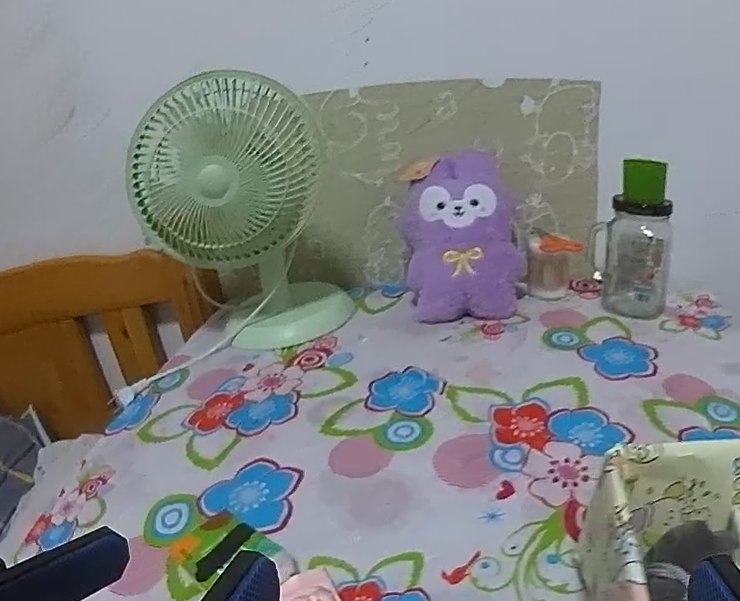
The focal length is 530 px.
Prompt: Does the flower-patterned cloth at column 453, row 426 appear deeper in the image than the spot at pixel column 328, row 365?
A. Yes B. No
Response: B.

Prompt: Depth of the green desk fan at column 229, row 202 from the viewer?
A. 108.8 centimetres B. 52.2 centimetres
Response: B.

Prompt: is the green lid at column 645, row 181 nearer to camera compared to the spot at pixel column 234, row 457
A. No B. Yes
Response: A.

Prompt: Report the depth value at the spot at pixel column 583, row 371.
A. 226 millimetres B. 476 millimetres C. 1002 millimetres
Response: B.

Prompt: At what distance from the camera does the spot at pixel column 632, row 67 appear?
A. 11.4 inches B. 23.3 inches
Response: B.

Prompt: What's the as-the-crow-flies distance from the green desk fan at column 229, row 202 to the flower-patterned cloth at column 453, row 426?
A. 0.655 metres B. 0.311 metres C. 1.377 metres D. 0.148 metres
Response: B.

